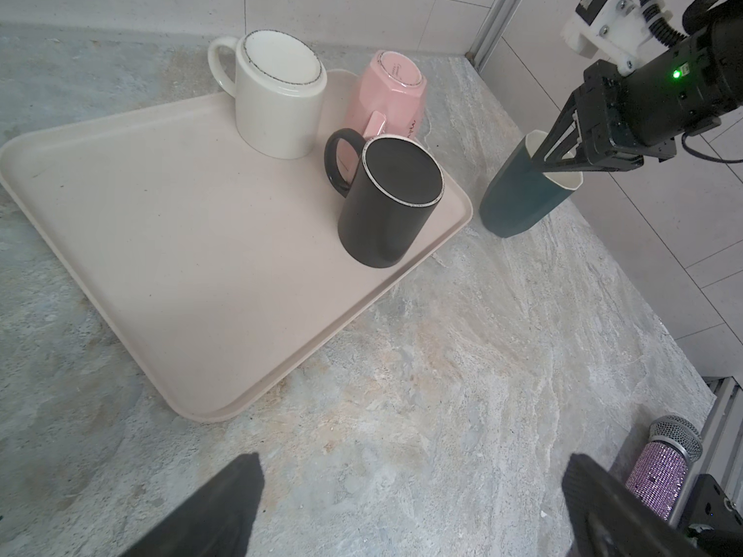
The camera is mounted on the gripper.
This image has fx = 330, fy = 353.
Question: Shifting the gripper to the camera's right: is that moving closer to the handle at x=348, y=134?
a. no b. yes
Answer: a

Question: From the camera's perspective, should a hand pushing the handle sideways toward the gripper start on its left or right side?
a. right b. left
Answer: b

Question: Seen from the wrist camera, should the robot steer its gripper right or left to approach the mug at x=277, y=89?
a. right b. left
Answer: b

